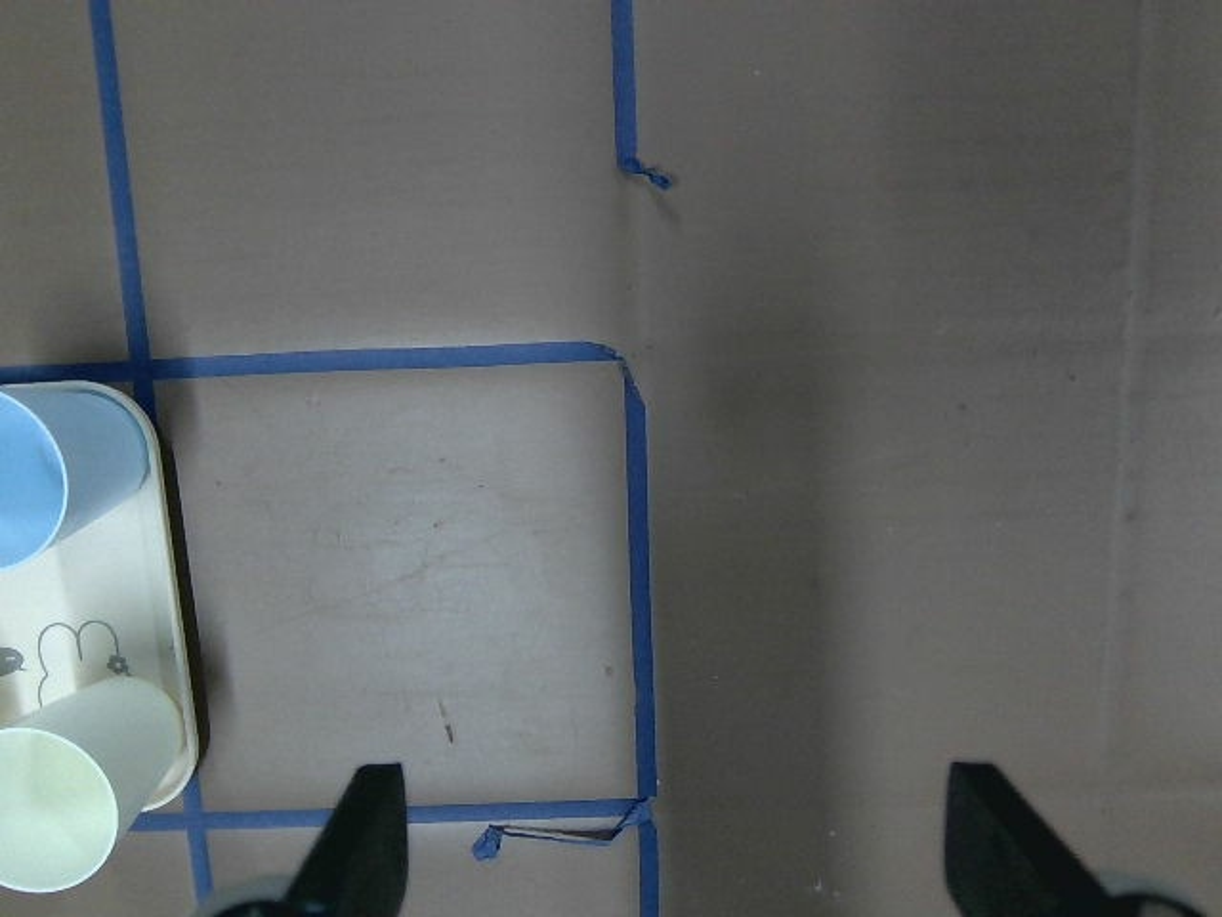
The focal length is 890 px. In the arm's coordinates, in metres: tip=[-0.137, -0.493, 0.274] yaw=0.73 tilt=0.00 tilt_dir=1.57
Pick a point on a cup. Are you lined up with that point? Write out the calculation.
Cup: pixel (73, 449)
Going straight down, the gripper lands at: (644, 514)
Offset right in the image ≈ -0.240 m
Offset up in the image ≈ 0.044 m
Image right, in the arm's axes = (cos(yaw), sin(yaw)) = (cos(0.73), sin(0.73)) = (0.745, 0.667)
Image up, in the arm's axes = (-sin(yaw), cos(yaw)) = (-0.667, 0.745)
Move = offset right * image right + offset up * image up = -0.240 * (0.745, 0.667) + 0.044 * (-0.667, 0.745) = (-0.208, -0.127) m
New position = tip + move = (-0.137, -0.493) + (-0.208, -0.127) = (-0.345, -0.620) m
Distance to move = sqrt((-0.208)^2 + (-0.127)^2) = 0.244 m
Lined up (within 0.02 m)? 0.244 >= 0.02, so no
